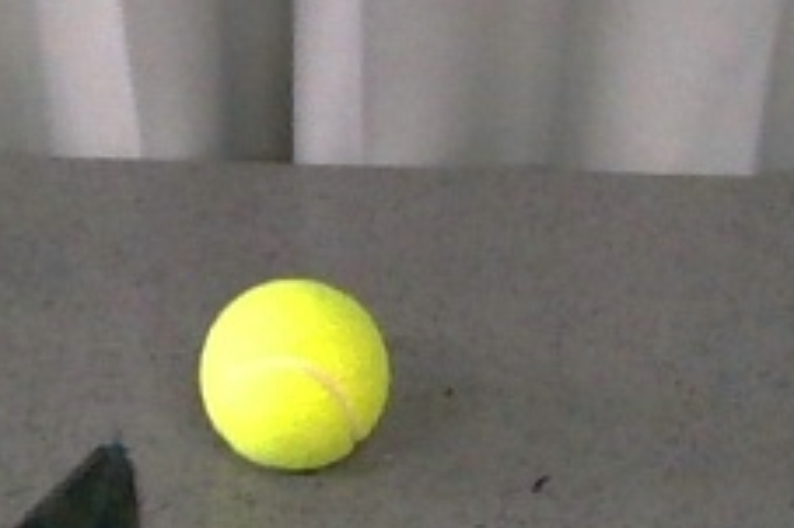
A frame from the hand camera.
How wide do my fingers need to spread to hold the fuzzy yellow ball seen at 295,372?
To grasp the fuzzy yellow ball seen at 295,372, the gripper must open about 6.7 centimetres.

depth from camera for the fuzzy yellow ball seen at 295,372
By my estimate, the fuzzy yellow ball seen at 295,372 is 46.9 centimetres from the camera.

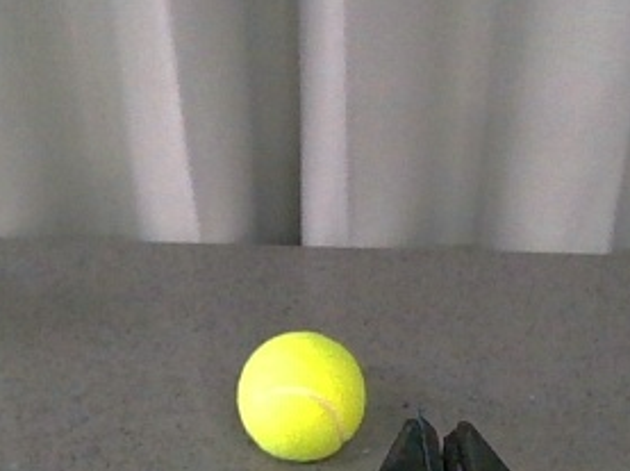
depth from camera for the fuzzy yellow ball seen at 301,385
By my estimate, the fuzzy yellow ball seen at 301,385 is 45.1 centimetres from the camera.

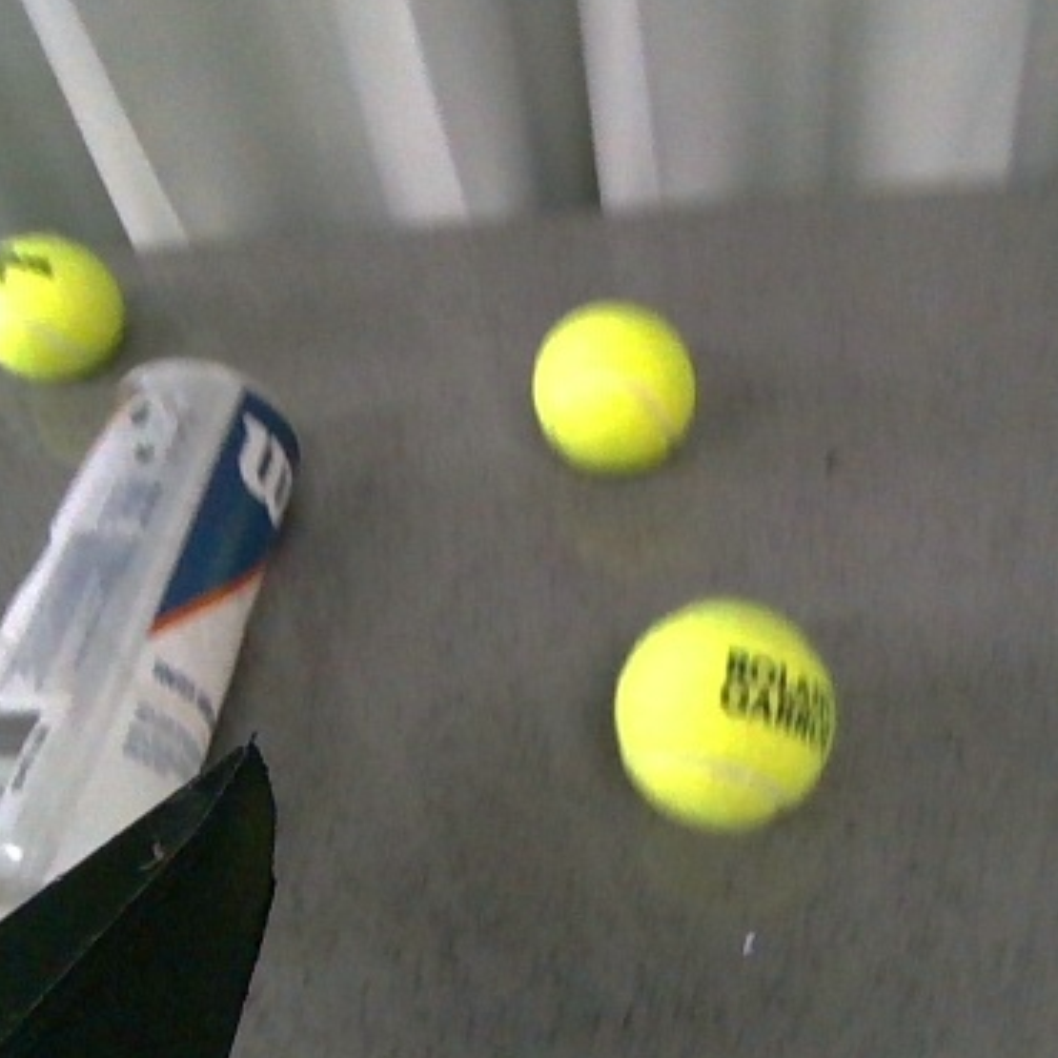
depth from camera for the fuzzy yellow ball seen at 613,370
By my estimate, the fuzzy yellow ball seen at 613,370 is 44.3 centimetres from the camera.

